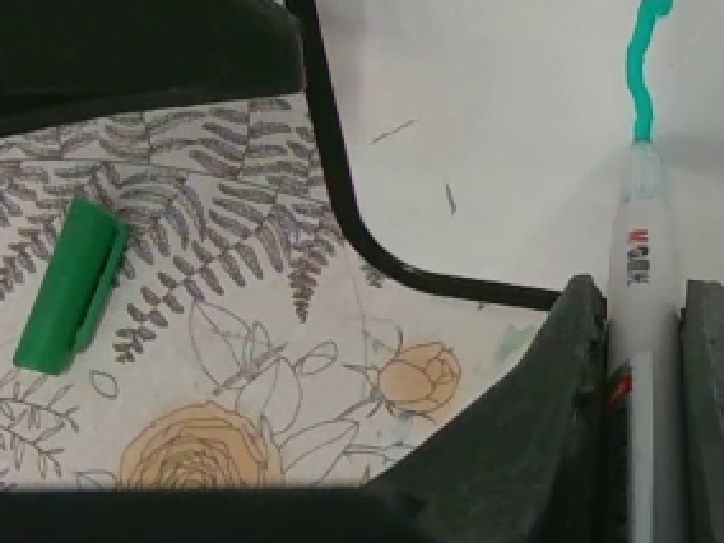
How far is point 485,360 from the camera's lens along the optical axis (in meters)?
0.256

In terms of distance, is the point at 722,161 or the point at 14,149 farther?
the point at 14,149

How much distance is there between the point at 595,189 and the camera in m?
0.209

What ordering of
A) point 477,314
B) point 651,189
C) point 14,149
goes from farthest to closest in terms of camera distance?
point 14,149
point 477,314
point 651,189

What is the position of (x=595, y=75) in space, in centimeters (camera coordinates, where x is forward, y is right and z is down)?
(19.2, 4.1, -3.5)

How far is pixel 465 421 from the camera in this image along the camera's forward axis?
0.097 m

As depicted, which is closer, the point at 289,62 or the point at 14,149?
the point at 289,62

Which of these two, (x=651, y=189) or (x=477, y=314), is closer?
(x=651, y=189)

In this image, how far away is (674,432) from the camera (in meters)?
0.110

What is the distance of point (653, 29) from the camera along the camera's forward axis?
181 millimetres

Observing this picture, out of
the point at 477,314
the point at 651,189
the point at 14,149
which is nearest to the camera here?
the point at 651,189

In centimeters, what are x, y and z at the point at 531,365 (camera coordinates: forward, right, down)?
(11.0, 1.7, 0.9)

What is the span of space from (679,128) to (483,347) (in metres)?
0.083

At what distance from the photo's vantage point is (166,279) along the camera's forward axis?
0.291 metres

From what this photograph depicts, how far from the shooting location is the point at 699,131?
0.190 metres

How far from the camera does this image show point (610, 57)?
188 mm

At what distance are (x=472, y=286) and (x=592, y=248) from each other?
1.21 inches

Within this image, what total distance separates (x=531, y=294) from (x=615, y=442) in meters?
0.125

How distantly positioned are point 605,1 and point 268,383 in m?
0.131

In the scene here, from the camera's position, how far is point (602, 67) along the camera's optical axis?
0.190m

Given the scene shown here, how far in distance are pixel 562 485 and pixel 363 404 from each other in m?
0.184

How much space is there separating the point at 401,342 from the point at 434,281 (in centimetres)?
2.7

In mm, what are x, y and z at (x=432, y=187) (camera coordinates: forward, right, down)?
(225, 15, -17)
